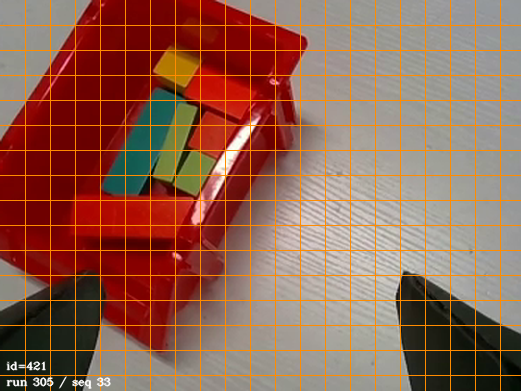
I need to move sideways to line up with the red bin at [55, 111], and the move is 11.4 centimetres to the left.
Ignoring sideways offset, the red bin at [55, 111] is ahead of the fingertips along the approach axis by 15.6 centimetres.
